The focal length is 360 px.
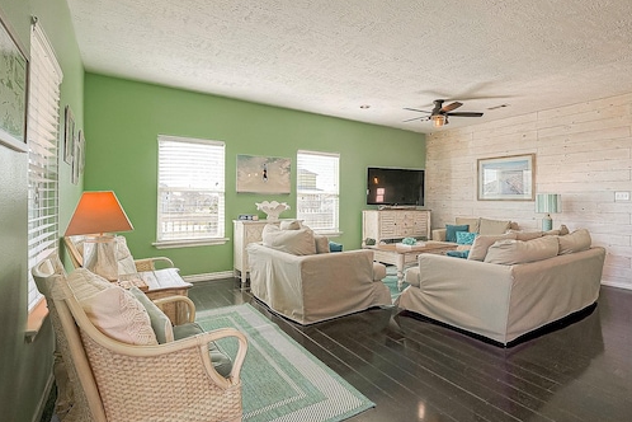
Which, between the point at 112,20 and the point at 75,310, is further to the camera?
the point at 112,20

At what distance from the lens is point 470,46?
3.41m

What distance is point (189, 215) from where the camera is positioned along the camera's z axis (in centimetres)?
548

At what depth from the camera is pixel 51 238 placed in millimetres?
2770

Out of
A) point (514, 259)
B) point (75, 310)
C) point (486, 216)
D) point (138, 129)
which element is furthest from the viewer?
point (486, 216)

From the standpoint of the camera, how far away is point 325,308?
145 inches

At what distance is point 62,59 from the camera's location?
9.41 feet

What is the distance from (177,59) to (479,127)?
558cm

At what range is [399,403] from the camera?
228 centimetres

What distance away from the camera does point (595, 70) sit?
392 cm

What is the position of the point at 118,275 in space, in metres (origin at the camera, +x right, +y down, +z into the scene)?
(-1.42, 0.46, 2.73)

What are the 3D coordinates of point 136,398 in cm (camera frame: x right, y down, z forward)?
(-74, 77, 159)

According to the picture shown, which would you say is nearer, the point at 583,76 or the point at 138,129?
the point at 583,76

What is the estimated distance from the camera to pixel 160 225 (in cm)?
526

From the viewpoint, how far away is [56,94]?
107 inches

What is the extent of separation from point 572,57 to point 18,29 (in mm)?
4633

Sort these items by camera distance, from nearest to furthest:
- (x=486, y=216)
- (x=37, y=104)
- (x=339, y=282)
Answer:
(x=37, y=104) < (x=339, y=282) < (x=486, y=216)

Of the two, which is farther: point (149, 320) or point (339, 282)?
point (339, 282)

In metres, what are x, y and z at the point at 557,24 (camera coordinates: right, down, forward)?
(2.13, -1.63, 2.91)

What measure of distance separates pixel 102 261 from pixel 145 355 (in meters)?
1.43

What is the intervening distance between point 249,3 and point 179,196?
331 centimetres

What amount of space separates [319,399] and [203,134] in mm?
4259

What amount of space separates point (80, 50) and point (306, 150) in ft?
11.5
